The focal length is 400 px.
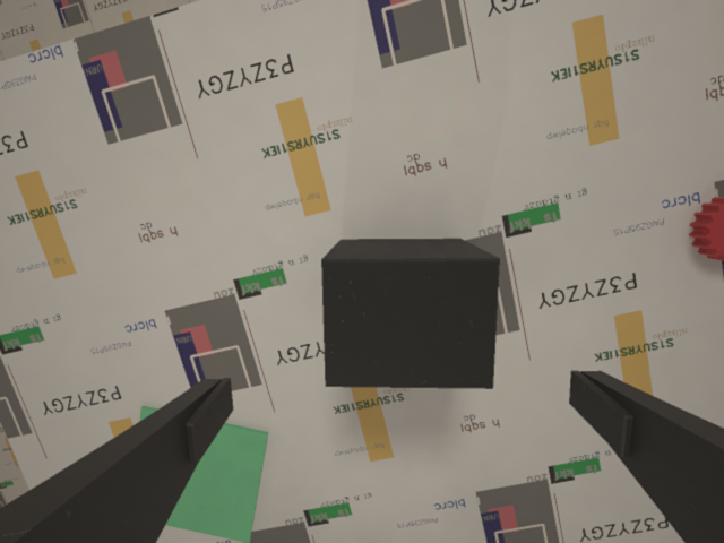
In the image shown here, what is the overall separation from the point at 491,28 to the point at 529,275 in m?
0.145

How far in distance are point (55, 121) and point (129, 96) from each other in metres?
0.050

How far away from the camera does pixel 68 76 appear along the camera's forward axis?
0.242 meters

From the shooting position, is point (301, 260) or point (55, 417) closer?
point (301, 260)

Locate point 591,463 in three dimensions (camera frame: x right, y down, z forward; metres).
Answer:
(0.155, 0.130, 0.271)

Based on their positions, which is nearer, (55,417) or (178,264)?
(178,264)

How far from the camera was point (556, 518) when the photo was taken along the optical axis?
11.02 inches

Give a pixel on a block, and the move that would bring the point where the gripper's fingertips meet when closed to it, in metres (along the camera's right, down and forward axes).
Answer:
[410, 313], offset (0.009, -0.019, 0.045)

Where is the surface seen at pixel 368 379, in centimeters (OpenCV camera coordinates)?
(0.3, 4.7, 17.6)

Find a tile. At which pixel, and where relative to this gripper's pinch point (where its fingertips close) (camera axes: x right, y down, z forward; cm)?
(223, 484), offset (-11.0, 11.4, 16.0)

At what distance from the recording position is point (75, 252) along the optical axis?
0.860 feet

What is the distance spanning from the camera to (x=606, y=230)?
24.3 centimetres

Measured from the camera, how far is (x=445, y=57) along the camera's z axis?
0.230 meters

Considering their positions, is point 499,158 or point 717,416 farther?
point 717,416

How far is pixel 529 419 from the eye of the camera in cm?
26.8

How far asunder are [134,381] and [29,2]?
1.222 m

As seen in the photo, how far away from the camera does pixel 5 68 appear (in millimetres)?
243

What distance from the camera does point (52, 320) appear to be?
27.2cm

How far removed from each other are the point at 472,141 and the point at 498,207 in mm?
42
